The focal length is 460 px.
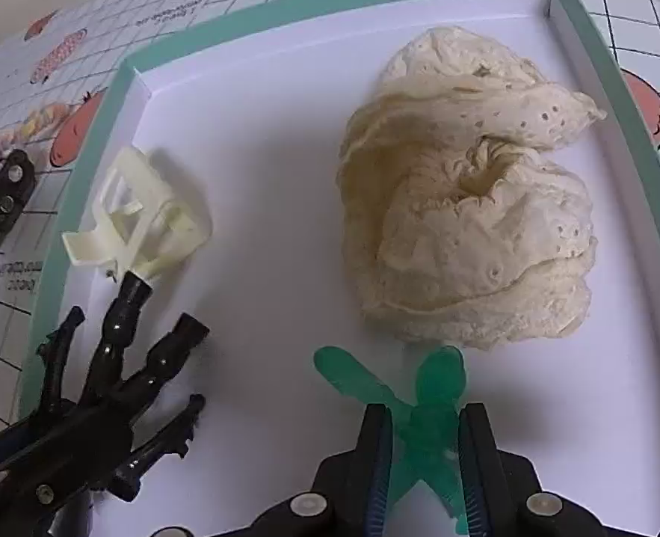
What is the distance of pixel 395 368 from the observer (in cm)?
13.8

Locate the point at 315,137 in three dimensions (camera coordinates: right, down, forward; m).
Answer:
(-0.007, -0.055, 0.188)

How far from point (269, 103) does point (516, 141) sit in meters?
0.128

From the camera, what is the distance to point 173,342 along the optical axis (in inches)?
5.46

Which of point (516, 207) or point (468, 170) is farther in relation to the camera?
point (468, 170)

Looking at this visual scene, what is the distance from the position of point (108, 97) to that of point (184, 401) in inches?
6.45

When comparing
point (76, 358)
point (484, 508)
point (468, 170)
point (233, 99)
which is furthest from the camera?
point (233, 99)

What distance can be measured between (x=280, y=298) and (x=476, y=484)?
0.315 ft

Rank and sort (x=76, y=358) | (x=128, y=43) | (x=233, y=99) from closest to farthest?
(x=76, y=358)
(x=233, y=99)
(x=128, y=43)

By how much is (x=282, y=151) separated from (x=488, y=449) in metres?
0.144

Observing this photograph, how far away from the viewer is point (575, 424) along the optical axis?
11.4 cm

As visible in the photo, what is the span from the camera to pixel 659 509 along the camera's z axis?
3.69 inches

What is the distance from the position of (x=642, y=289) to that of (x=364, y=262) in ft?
0.296

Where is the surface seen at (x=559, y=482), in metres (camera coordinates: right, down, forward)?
(0.063, 0.061, 0.108)

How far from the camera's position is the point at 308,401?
14.3 cm

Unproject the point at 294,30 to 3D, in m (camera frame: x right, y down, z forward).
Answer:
(-0.023, -0.122, 0.215)

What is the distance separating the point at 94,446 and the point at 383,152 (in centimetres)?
12.1

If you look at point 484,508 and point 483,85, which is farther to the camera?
point 483,85

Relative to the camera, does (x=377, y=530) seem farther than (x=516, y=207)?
No

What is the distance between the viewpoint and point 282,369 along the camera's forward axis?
150 mm

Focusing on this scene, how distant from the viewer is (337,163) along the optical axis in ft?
0.587

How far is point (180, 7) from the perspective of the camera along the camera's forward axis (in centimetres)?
30.4

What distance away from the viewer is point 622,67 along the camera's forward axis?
0.164 meters
